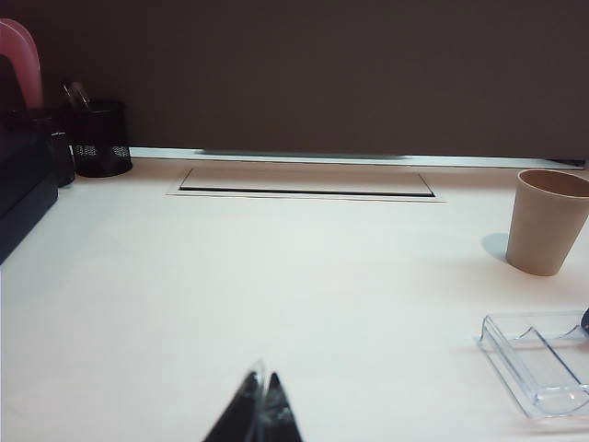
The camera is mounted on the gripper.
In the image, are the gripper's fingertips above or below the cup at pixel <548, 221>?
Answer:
below
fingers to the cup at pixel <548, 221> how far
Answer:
about 15.1 inches
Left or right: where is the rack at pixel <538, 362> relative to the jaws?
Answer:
right
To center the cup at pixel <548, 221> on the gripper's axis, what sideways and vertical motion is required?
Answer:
9.3 inches to the right / 4.3 inches down
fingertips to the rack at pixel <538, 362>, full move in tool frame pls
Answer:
7.3 inches to the right / 6.6 inches down / 6.4 inches forward
